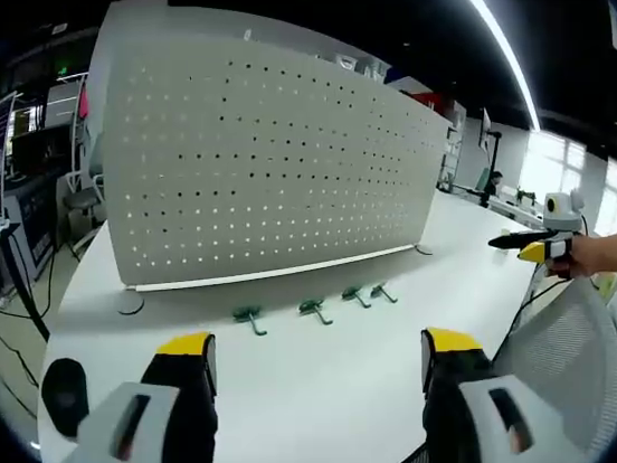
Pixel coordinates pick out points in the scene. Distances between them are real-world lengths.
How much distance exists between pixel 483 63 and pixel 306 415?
13.707 ft

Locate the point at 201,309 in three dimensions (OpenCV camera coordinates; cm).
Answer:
(-15.6, 11.4, 30.7)

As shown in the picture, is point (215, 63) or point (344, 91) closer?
point (215, 63)

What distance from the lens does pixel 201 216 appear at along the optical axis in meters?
0.313

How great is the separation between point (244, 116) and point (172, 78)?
4.57 inches

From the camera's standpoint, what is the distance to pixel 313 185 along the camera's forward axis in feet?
1.264

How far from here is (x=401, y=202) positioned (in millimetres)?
524

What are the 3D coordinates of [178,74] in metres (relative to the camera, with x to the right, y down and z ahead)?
(-0.167, -0.195, 0.215)

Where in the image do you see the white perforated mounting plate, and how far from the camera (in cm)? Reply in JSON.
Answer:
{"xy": [267, 162], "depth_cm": 33.1}

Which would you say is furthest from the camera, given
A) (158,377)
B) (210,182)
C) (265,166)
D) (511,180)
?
(511,180)

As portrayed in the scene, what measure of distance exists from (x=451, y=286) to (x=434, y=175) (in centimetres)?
29.6

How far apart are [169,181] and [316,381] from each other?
307 mm

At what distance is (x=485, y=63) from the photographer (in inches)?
81.13

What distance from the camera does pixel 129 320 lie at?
0.243 meters

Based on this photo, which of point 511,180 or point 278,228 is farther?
point 511,180

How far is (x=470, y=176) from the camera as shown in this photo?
4.105 metres

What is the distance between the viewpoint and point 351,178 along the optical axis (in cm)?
42.0

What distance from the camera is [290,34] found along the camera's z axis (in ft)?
7.204
